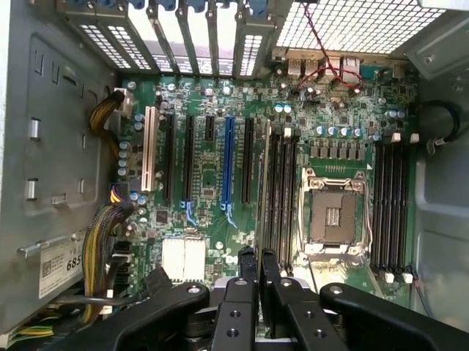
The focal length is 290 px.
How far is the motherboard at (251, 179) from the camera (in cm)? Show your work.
Actual span ≈ 27.5 cm
Endpoints: (117, 173), (375, 185)
Apparent span = sqrt((375 - 117)^2 + (185 - 173)^2) = 258 px
Depth = focal length * actual span / apparent span = 290 * 27.5 / 258 = 30.9 cm
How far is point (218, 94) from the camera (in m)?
0.31
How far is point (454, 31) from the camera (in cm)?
21.0
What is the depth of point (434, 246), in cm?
28.4
